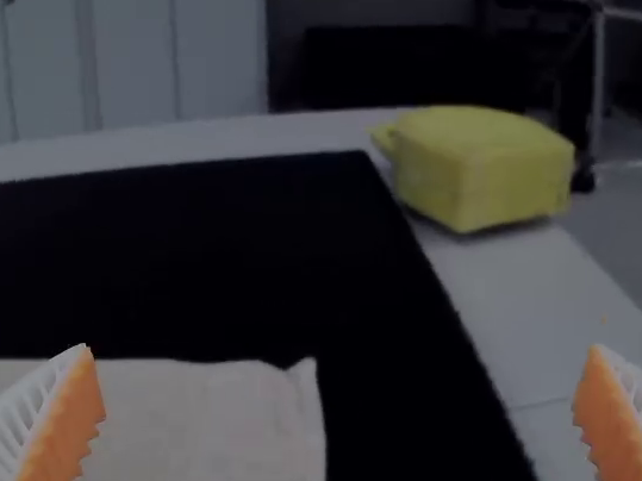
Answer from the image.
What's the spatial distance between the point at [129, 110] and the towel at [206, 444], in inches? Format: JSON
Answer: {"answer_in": 130.5}
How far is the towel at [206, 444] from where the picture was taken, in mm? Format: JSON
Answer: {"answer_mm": 391}
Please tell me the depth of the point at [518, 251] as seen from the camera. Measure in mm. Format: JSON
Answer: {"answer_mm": 671}
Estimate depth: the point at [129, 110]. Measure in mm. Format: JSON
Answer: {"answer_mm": 3439}
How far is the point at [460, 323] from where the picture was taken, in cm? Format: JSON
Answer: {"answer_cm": 52.1}
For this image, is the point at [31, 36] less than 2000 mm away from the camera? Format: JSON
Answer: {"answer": false}
